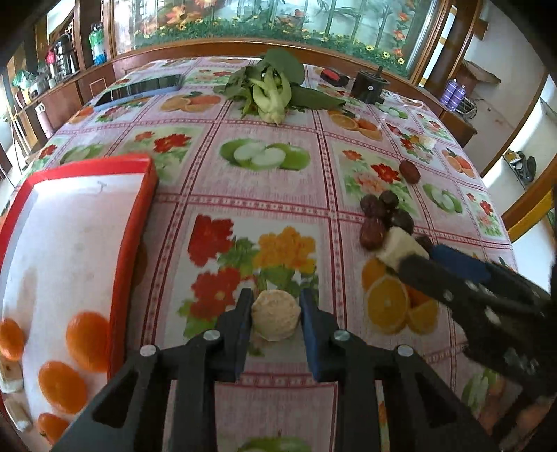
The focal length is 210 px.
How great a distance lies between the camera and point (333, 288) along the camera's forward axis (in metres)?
0.139

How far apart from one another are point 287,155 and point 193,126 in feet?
0.381

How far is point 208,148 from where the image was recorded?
7.43 inches

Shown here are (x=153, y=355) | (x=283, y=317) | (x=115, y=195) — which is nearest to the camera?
(x=153, y=355)

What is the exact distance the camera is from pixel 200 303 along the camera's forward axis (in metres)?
0.121

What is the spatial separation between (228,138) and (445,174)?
329 mm

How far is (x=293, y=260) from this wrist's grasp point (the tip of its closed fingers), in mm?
28

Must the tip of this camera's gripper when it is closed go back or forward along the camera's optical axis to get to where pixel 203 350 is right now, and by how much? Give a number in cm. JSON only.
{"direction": "back", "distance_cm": 6.3}

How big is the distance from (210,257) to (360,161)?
0.608 ft

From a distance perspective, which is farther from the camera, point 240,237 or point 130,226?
point 240,237

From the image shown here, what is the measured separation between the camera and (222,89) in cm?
25.6

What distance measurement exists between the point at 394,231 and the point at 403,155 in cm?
18.0

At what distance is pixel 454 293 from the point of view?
0.075 m

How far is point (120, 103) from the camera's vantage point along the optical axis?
0.230m

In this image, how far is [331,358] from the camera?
0.226 feet

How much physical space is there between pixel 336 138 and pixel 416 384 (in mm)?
249

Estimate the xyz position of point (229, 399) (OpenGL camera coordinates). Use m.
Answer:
(-0.027, -0.091, -0.095)

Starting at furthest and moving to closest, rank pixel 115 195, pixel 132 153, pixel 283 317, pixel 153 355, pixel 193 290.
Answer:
1. pixel 132 153
2. pixel 115 195
3. pixel 193 290
4. pixel 283 317
5. pixel 153 355

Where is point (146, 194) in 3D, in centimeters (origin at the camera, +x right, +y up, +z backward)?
(-9.0, 3.1, -12.7)

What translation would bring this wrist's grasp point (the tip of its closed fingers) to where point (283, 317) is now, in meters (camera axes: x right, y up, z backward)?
(0.004, -0.004, 0.029)

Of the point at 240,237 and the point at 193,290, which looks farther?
the point at 240,237

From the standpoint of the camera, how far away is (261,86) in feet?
0.688

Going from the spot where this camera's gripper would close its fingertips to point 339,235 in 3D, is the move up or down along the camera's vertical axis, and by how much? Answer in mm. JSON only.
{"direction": "up", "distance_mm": 38}

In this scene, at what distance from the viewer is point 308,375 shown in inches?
4.27

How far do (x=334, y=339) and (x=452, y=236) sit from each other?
0.723ft

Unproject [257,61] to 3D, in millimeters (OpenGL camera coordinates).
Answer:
(-41, 400, -357)
